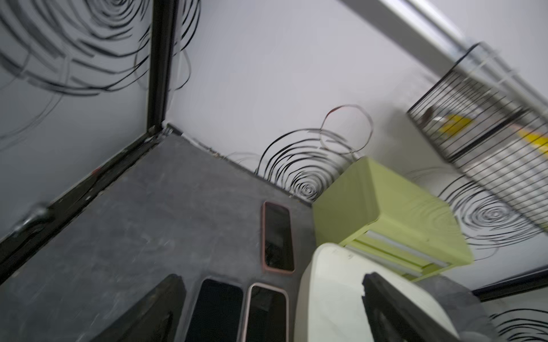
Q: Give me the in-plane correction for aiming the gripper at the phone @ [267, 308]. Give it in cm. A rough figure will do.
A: left by 1 centimeter, then down by 24 centimeters
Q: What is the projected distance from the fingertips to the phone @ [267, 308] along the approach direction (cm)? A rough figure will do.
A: about 12 centimeters
